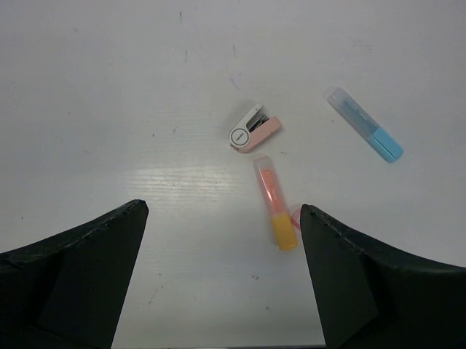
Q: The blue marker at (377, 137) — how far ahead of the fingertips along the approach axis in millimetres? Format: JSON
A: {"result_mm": 184}
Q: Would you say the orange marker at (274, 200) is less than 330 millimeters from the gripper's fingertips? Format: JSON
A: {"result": true}
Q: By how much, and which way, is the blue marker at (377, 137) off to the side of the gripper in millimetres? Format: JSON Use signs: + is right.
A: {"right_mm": 185}
